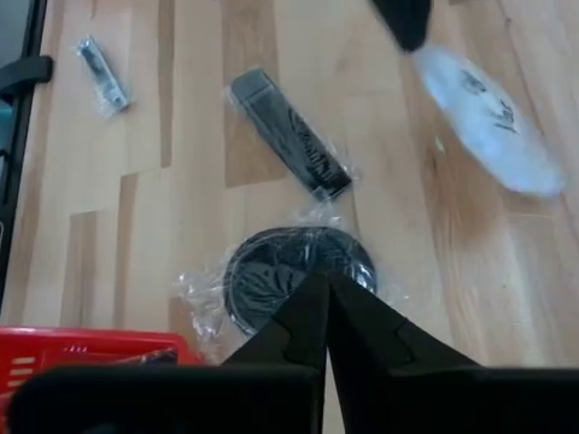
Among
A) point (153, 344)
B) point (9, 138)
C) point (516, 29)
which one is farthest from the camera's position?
point (9, 138)

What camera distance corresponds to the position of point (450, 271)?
232 mm

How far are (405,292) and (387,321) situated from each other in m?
0.172

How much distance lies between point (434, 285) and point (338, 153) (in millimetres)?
107

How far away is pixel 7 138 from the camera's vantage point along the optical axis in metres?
0.350

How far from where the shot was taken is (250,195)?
0.908 feet

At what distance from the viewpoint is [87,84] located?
0.345 metres

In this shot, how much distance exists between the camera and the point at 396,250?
243 millimetres

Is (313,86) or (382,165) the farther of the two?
(313,86)

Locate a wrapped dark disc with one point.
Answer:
(296, 271)

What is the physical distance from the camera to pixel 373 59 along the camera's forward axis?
287mm

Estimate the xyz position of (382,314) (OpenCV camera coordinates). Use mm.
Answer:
(18, 19, 75)

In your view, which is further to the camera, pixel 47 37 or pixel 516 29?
pixel 47 37

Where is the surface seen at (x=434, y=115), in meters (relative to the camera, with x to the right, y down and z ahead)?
(0.098, -0.069, 0.263)

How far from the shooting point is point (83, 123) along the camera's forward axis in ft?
1.092

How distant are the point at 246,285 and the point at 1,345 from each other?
15.4 cm

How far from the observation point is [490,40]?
27.0cm

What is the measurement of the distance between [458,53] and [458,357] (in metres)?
0.268
